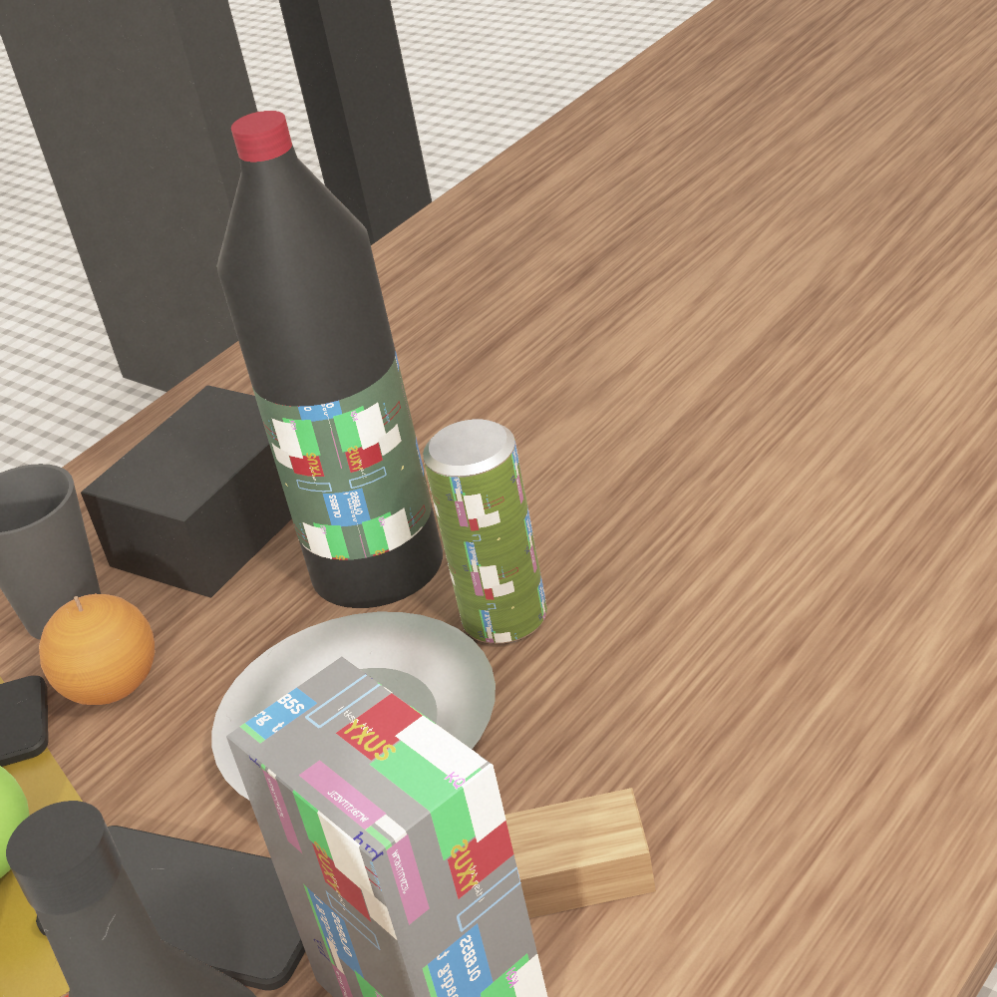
What's the camera's distance to point (854,517) (inches)? Tell me briefly. Answer: Close to 40.2 inches.
is the can @ (486,529) further away than 18 inches from cam Answer: Yes
Any idea how far point (334,938) is from the cup @ (43,546) (inches)? Answer in a sentence. Answer: It's about 14.9 inches.
Under 25 inches from the camera, point (569,364)? Answer: No
Is the separation between the cup @ (43,546) and the camera under 20 inches? Answer: No
I need to know which is nearer the camera, the box @ (191,496) or point (334,938). Tell me briefly. Answer: Point (334,938), it seems.
